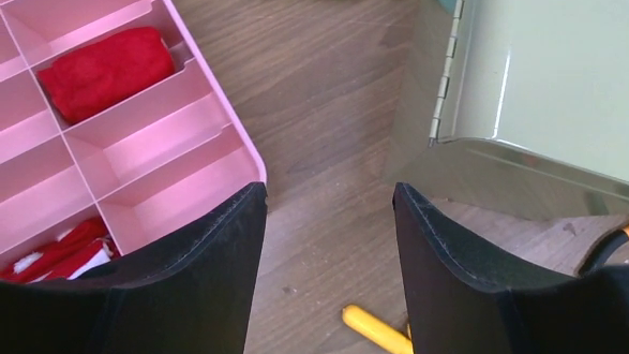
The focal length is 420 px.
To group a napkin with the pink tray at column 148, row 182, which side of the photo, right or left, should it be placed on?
left
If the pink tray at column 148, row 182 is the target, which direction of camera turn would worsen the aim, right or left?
right
